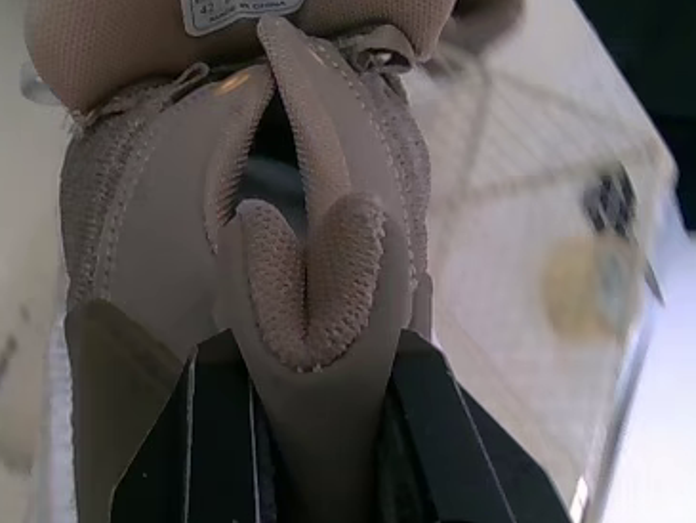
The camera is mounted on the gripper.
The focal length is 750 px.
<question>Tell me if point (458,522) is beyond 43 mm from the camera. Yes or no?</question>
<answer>yes</answer>
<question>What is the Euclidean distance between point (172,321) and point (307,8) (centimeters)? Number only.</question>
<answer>7.3</answer>
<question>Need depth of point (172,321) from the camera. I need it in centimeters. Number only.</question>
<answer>9.7</answer>
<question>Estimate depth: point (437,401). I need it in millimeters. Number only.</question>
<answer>74</answer>
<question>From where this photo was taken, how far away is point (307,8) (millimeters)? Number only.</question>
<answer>142</answer>
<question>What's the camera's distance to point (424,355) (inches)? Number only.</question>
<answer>3.2</answer>
